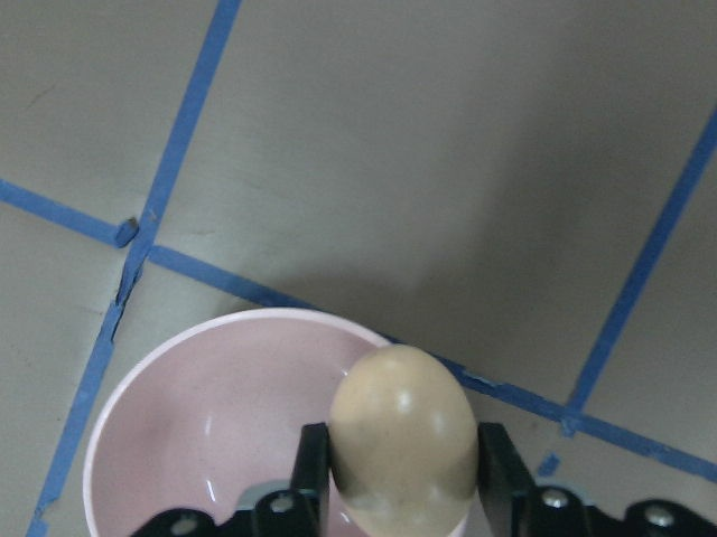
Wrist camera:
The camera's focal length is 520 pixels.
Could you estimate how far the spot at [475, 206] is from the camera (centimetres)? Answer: around 26.5 centimetres
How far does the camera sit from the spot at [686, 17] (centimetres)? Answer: around 25.4 centimetres
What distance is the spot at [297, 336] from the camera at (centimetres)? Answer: around 23.9 centimetres
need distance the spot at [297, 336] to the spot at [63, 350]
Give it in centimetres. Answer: around 13.3 centimetres
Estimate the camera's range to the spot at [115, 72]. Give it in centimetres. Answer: around 25.7 centimetres
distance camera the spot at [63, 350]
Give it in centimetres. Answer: around 27.3 centimetres
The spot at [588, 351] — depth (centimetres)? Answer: around 27.5 centimetres
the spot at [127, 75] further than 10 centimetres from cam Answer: yes
